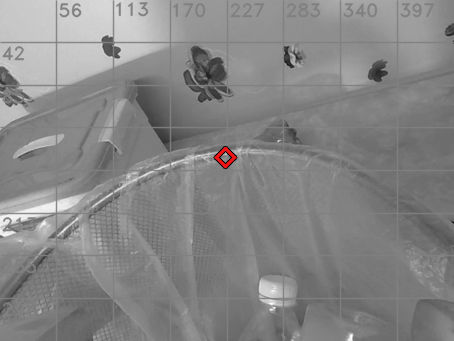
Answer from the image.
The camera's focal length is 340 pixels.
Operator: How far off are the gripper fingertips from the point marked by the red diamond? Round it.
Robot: 12 centimetres.
